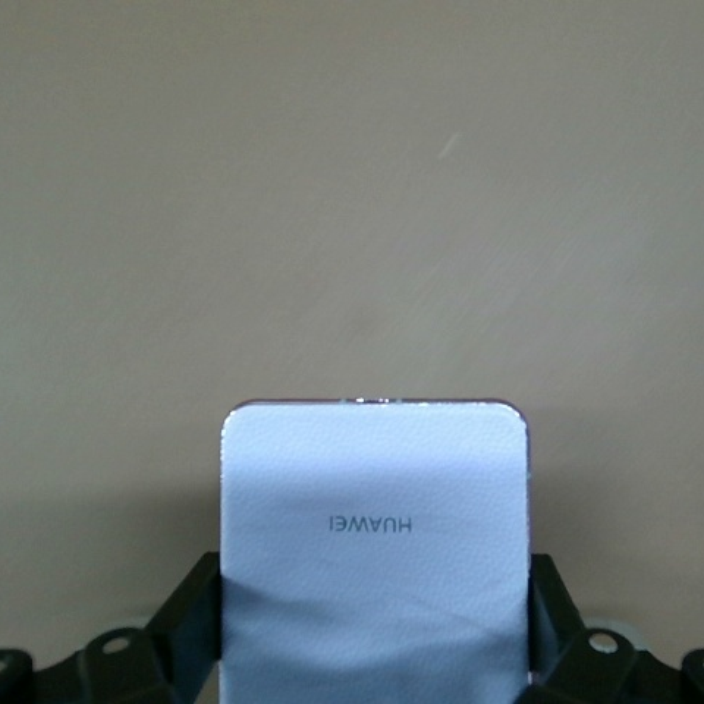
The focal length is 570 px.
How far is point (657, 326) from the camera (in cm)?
16.9
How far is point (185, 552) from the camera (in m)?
0.161
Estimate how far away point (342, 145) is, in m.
0.173
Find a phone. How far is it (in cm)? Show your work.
Pixel: (376, 514)
Endpoints: (220, 551), (528, 551)
Size in the image = 528 − 220 = 308 px
Real size ≈ 6.9 cm
Depth = focal length × real size / size in the image = 570 × 6.9 / 308 = 12.8 cm
